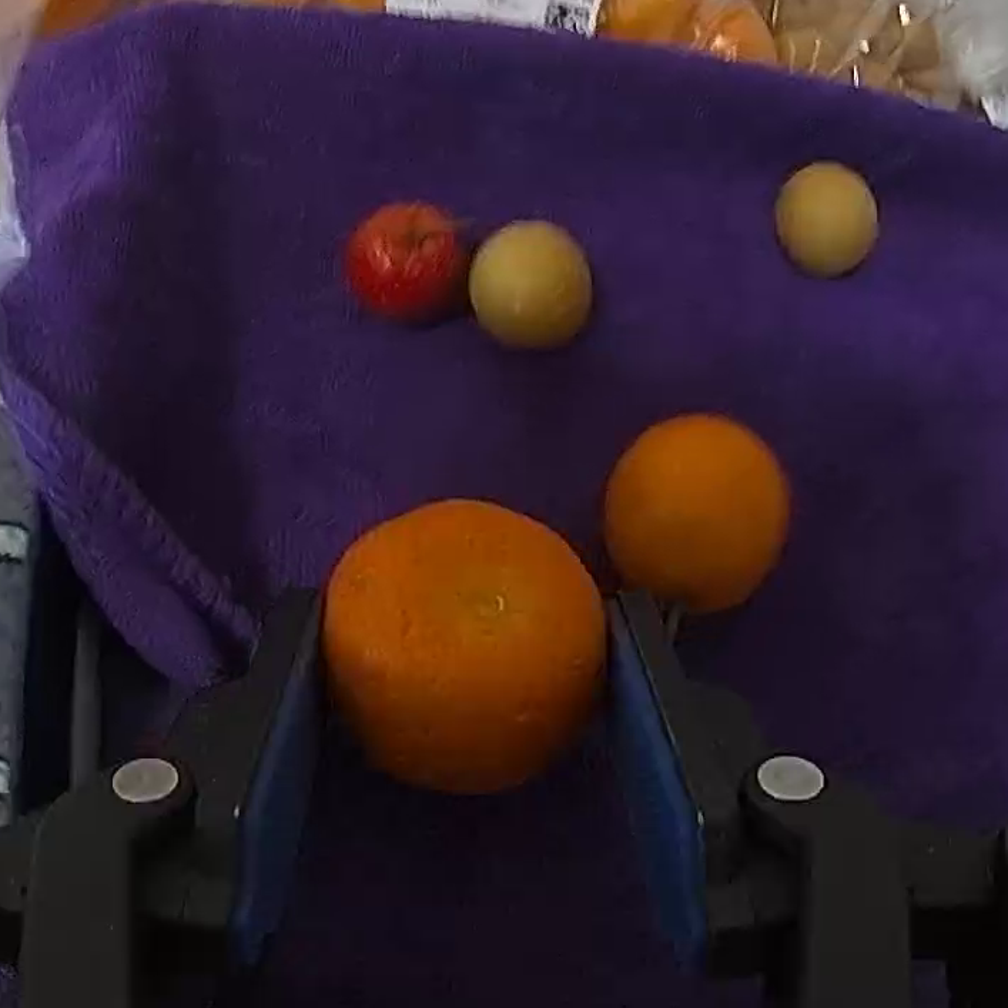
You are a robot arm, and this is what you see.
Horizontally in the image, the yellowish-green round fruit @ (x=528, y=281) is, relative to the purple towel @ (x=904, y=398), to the left.
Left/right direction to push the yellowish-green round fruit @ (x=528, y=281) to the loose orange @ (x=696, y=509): right.
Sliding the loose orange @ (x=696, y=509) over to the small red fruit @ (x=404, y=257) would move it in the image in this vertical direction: up.
